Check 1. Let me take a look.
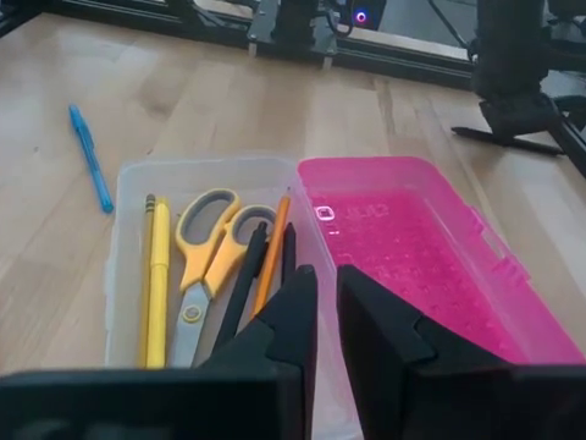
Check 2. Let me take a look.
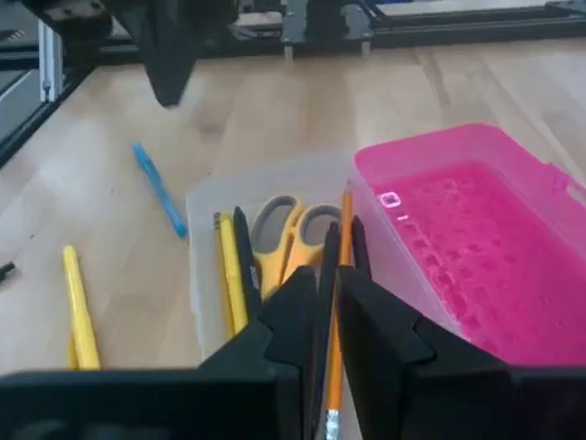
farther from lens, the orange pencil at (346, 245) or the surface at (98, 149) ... surface at (98, 149)
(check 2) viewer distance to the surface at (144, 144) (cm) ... 42.8
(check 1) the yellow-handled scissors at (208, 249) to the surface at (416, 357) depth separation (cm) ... 21.5
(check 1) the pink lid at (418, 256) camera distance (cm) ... 32.1
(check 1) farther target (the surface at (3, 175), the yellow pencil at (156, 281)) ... surface at (3, 175)
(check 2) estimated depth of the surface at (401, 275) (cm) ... 24.4
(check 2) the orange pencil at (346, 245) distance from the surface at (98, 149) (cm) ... 30.4
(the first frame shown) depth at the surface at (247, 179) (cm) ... 32.6
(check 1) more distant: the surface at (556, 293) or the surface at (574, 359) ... surface at (556, 293)
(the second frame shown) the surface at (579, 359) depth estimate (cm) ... 22.2
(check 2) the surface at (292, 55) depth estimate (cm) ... 55.4
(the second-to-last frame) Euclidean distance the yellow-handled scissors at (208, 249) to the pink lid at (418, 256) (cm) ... 16.6
